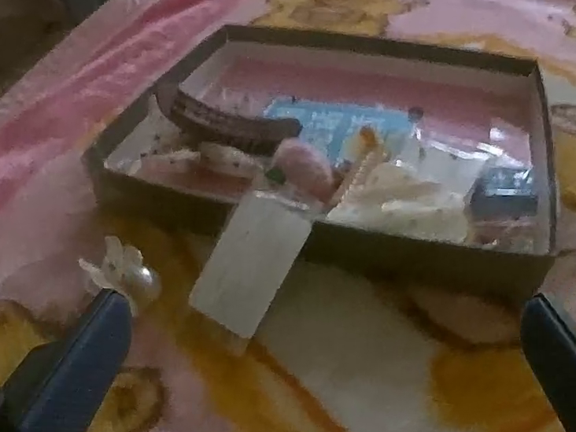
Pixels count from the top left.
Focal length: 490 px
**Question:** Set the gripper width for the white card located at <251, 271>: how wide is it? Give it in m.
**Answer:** 0.040 m

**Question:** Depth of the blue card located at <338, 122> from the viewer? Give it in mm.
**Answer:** 376 mm

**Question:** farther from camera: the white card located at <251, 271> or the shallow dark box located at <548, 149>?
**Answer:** The shallow dark box

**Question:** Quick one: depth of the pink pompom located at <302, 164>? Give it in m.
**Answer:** 0.296 m

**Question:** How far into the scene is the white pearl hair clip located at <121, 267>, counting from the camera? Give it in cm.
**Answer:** 24.3 cm

